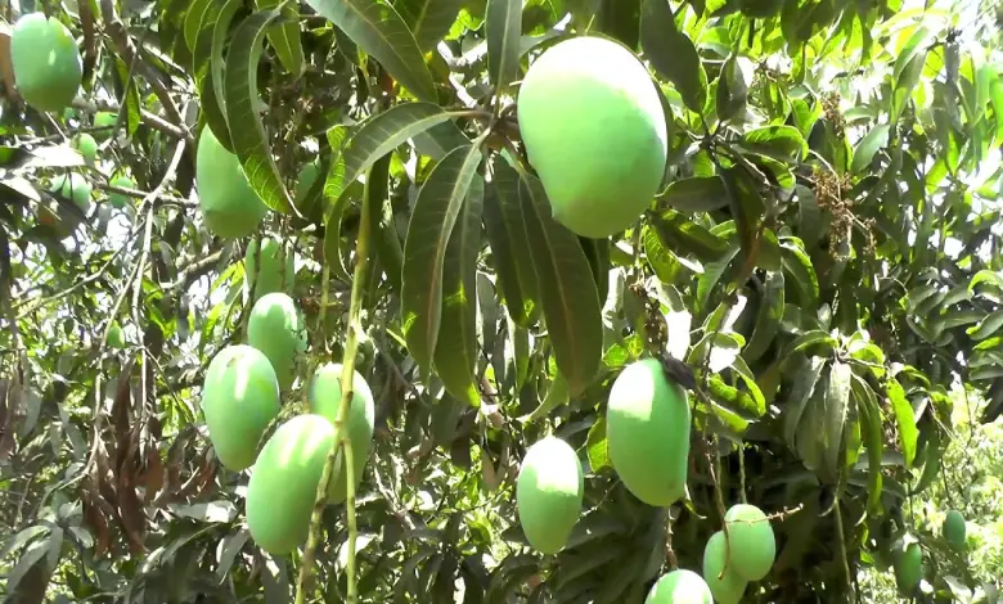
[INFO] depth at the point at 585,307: 970 mm
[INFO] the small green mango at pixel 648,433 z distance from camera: 1059 mm
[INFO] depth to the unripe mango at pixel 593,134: 804 mm
